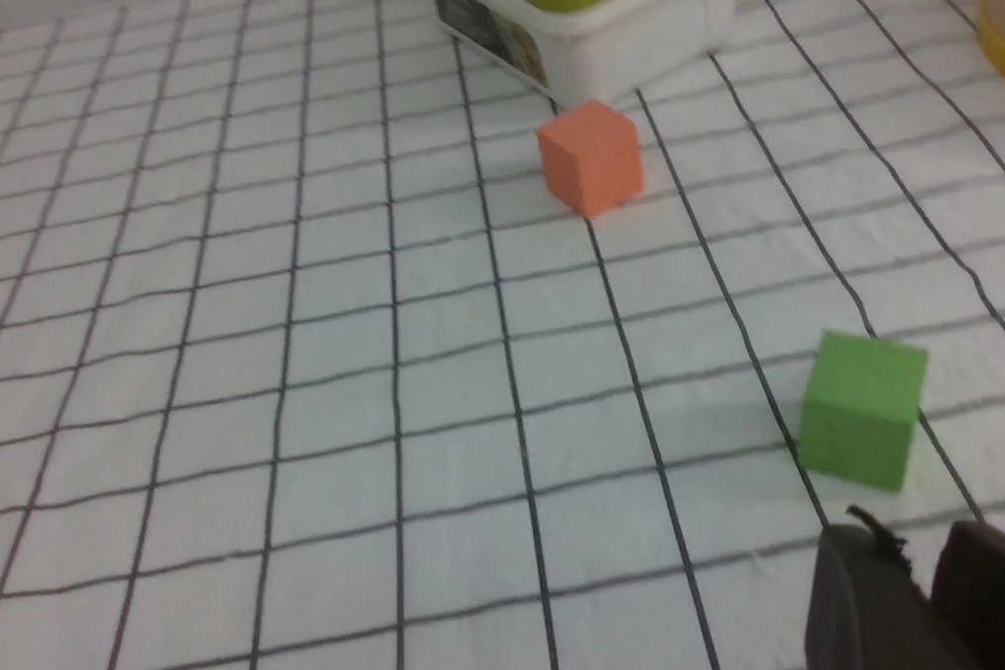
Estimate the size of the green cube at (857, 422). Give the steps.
Actual size ≈ 5.0 cm
Edge pixels: (846, 478), (874, 338)
Apparent size = √((874 − 846)² + (478 − 338)²) = 143 px
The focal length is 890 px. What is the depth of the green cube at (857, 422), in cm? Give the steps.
Depth = focal length × actual size / apparent size = 890 × 5.0 / 143 = 31.1 cm
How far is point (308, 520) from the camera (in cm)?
33.4
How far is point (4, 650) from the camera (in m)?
0.306
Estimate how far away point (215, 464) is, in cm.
36.0
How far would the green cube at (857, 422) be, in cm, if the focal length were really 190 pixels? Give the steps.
Depth = focal length × actual size / apparent size = 190 × 5.0 / 143 = 6.6 cm
